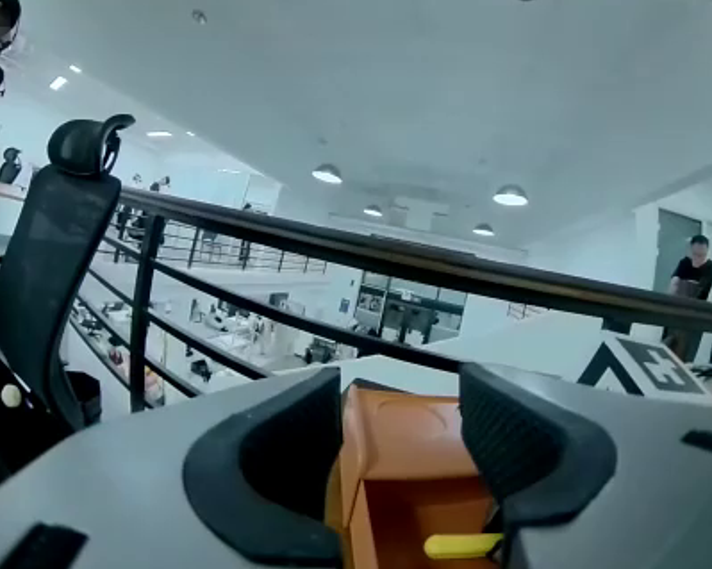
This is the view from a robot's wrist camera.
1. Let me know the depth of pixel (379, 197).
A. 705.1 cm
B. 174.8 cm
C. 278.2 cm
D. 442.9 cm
A
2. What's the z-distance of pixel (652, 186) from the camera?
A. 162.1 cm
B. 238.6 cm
A
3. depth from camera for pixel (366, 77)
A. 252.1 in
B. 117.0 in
B
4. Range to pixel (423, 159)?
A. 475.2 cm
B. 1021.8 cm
A
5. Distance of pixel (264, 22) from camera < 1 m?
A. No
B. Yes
A
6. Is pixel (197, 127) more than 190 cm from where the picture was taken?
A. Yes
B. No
A
